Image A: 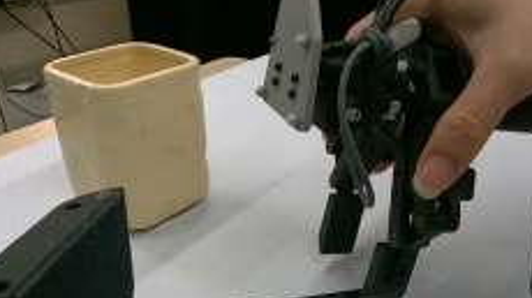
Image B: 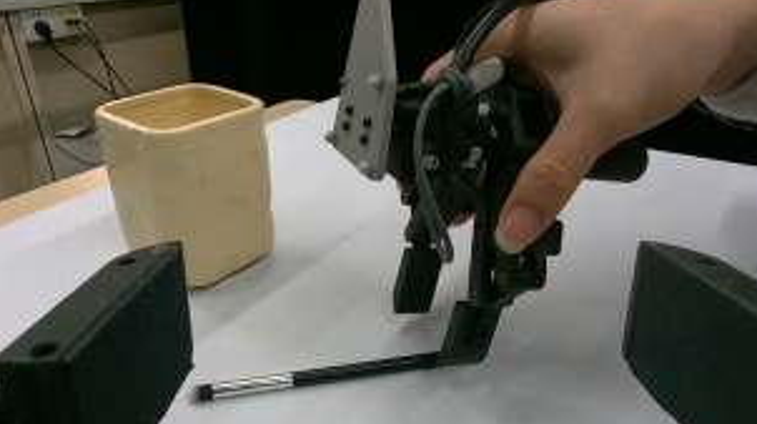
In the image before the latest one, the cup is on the left.
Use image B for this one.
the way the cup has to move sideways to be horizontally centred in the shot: right.
